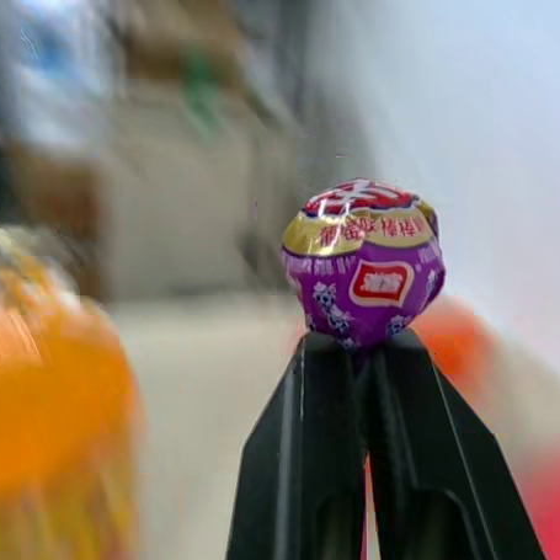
Across, is the purple lollipop bigger than 0.06 m?
a. Yes
b. No
b.
